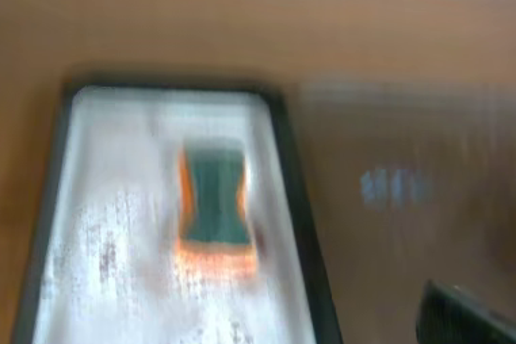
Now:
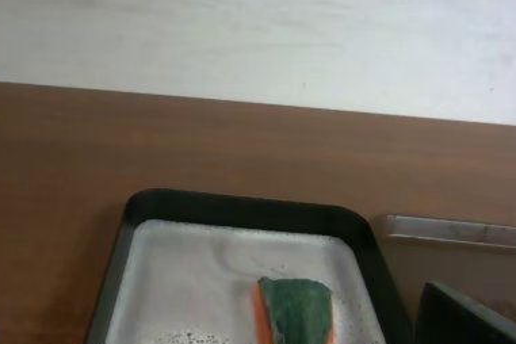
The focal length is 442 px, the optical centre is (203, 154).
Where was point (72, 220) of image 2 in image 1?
[12, 97]
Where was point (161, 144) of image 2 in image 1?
[93, 7]
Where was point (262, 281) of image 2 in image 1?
[187, 148]
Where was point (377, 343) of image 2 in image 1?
[279, 193]
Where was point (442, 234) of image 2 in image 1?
[350, 93]
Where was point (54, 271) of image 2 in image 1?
[3, 149]
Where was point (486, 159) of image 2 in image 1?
[408, 11]
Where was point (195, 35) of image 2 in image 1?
out of view
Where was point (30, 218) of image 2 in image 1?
out of view
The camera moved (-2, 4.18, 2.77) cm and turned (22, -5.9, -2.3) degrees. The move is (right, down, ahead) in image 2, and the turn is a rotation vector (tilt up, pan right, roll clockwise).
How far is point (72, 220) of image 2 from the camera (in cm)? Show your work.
Match in image 1: (12, 97)
Lens distortion: small
With the camera's turn undone = (12, 97) rotated by (-22, 5.9, 2.3) degrees = (60, 262)
Shift in y = 262 - 220 = 42 px
Pixels from centre = 262 - 154 = 108 px
Depth = (focal length * move down - pixels from centre * move ahead) / shift = (442 * 4.18 - 108 * 2.77) / 42 = (1847.56 - 299.16) / 42 = 1548.4 / 42 = 36.9 cm
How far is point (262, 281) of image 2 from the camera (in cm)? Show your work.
Match in image 1: (187, 148)
Lens distortion: small
With the camera's turn undone = (187, 148) rotated by (-22, 5.9, 2.3) degrees = (230, 326)
Shift in y = 326 - 281 = 45 px
Pixels from centre = 326 - 154 = 172 px
Depth = (focal length * move down - pixels from centre * move ahead) / shift = (442 * 4.18 - 172 * 2.77) / 45 = (1847.56 - 476.44) / 45 = 1371.12 / 45 = 30.5 cm
